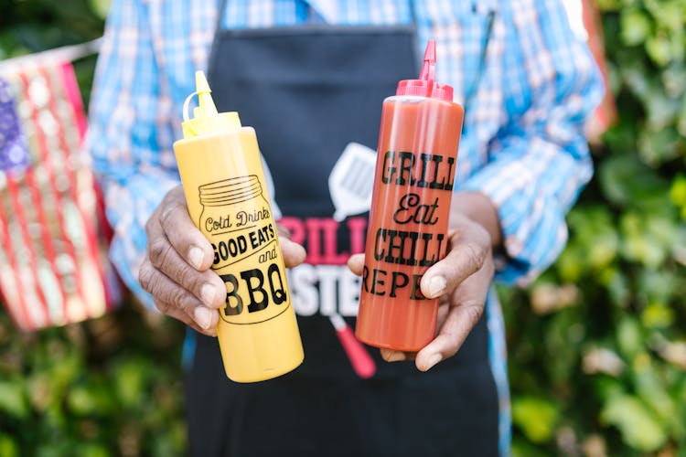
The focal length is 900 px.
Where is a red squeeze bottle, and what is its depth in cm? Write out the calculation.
Pixel: (410, 210)
Edges: (391, 347), (432, 40)
Span in the image = √((432 - 391)² + (347 - 40)²) = 310 px
True span ≈ 21.1 cm
Distance = focal length · true span / span in the image = 900 · 21.1 / 310 = 61.3 cm
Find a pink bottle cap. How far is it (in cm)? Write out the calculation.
Pixel: (426, 79)
Edges: (423, 96), (434, 40)
Span in the image = √((434 - 423)² + (96 - 40)²) = 57 px
True span ≈ 3.8 cm
Distance = focal length · true span / span in the image = 900 · 3.8 / 57 = 60.0 cm
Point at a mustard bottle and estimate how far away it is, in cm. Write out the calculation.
Pixel: (240, 239)
Edges: (198, 71), (270, 376)
Span in the image = √((270 - 198)² + (376 - 71)²) = 313 px
True span ≈ 21.3 cm
Distance = focal length · true span / span in the image = 900 · 21.3 / 313 = 61.2 cm
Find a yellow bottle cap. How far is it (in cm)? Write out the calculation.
Pixel: (206, 113)
Edges: (196, 71), (217, 132)
Span in the image = √((217 - 196)² + (132 - 71)²) = 65 px
True span ≈ 4.3 cm
Distance = focal length · true span / span in the image = 900 · 4.3 / 65 = 59.5 cm
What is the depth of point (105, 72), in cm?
84.0
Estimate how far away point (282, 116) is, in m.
0.768
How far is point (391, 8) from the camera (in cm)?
78.4
